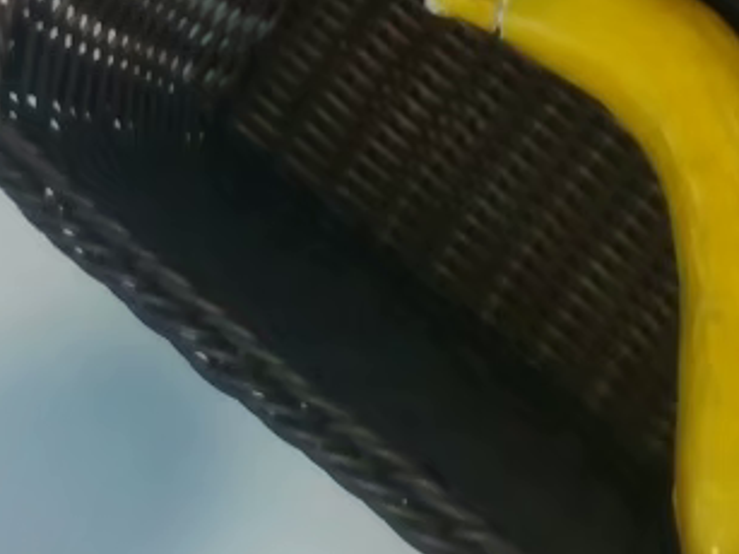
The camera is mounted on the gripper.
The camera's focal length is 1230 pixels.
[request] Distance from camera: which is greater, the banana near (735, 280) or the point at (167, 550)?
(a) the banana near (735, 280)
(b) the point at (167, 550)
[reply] (b)
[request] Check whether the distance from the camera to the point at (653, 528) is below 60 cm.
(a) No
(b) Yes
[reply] (b)
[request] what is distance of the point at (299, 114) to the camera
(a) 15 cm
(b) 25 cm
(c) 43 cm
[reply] (c)
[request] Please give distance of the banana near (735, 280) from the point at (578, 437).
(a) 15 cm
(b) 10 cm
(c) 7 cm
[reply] (c)
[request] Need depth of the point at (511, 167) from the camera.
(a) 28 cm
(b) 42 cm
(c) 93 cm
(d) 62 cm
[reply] (b)
